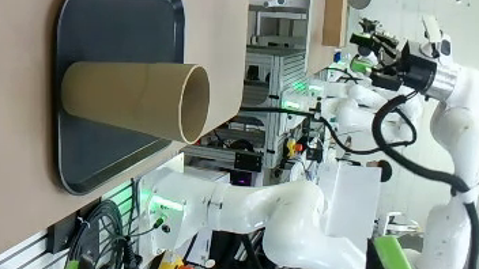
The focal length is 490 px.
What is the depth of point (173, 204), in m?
1.102
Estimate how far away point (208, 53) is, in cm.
99.5
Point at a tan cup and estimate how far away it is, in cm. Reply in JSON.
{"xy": [159, 99], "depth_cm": 49.8}
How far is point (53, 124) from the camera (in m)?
0.558
